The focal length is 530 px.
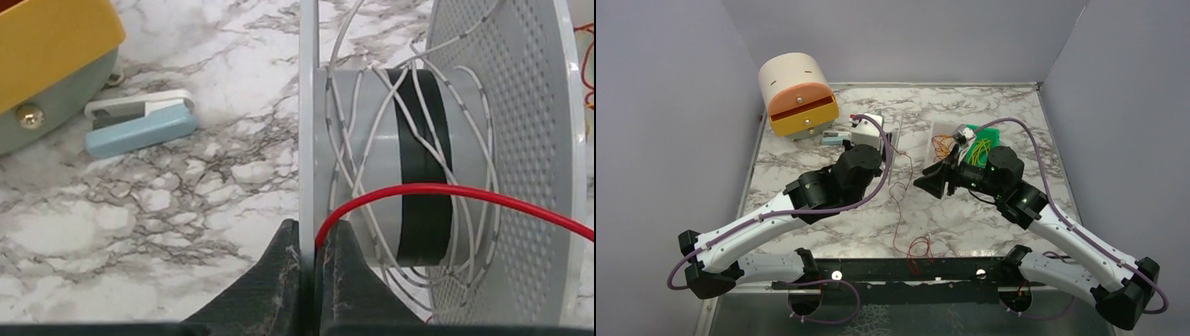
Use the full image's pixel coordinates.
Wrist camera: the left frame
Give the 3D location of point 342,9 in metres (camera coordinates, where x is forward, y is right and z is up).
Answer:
(0.567, 0.049, 0.172)

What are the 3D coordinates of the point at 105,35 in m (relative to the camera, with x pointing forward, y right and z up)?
(0.444, -0.156, 0.109)

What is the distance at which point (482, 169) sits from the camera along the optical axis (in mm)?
168

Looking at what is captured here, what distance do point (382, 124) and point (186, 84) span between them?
1.323ft

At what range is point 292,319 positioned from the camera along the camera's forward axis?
0.079 m

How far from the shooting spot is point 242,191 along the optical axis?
0.497 metres

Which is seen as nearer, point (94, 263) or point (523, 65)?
point (523, 65)

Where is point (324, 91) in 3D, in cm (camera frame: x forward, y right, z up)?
(18.1, 0.9, 2.6)

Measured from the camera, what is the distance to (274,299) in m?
0.089

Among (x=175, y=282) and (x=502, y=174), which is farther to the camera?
(x=175, y=282)

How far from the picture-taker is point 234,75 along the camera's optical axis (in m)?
0.549

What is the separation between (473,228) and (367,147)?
45 millimetres

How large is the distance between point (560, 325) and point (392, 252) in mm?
67

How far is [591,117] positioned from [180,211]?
1.303ft

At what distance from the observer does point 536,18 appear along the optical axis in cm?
14.0

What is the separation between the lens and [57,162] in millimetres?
534

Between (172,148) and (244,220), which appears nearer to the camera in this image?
(244,220)

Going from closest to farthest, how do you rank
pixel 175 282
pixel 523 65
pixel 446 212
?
pixel 523 65 < pixel 446 212 < pixel 175 282

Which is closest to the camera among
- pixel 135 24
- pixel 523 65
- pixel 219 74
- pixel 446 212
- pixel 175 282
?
pixel 523 65

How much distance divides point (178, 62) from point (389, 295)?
1.683 feet

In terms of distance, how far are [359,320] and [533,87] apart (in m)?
0.097

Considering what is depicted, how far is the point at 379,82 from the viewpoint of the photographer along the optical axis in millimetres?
190

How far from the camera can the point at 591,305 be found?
414mm
